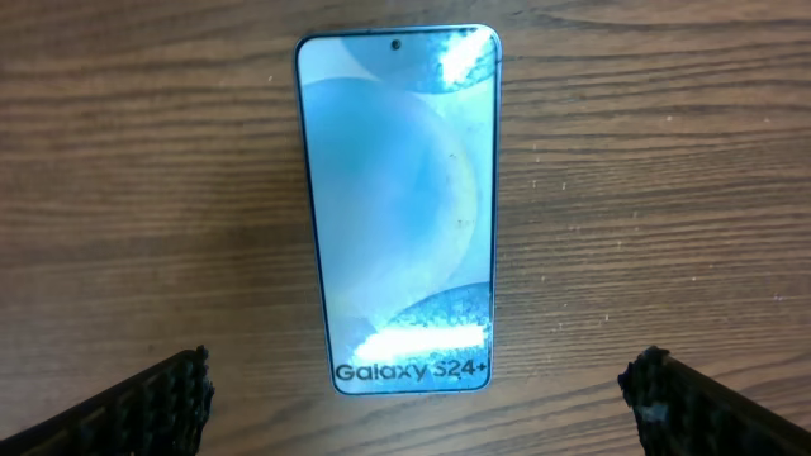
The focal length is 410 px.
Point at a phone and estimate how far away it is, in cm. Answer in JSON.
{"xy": [398, 84], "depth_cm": 15.1}
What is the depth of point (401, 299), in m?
0.18
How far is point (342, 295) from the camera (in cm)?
17.9
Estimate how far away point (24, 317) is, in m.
0.19
